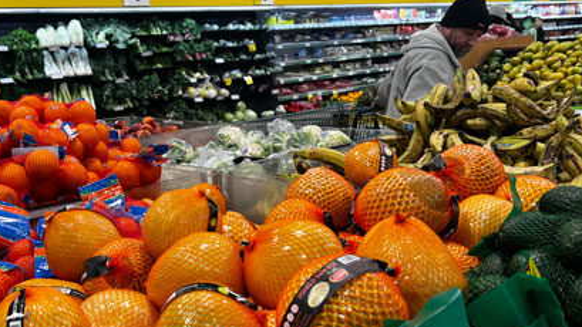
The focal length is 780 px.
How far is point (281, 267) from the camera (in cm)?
160.2
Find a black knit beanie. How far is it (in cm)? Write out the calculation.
Location: (467, 13)
Edges: (440, 22), (485, 7)
Apparent size = √((485 − 440)² + (22 − 7)²) = 47 px
True size ≈ 25.3 cm
Depth = focal length × true size ÷ apparent size = 780 × 25.3 ÷ 47 = 419.9 cm
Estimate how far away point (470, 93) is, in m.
2.587
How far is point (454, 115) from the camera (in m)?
2.617
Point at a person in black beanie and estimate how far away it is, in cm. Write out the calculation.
Location: (436, 53)
Edges: (382, 108), (485, 0)
Apparent size = √((485 − 382)² + (108 − 0)²) = 149 px
True size ≈ 78.3 cm
Depth = focal length × true size ÷ apparent size = 780 × 78.3 ÷ 149 = 409.9 cm
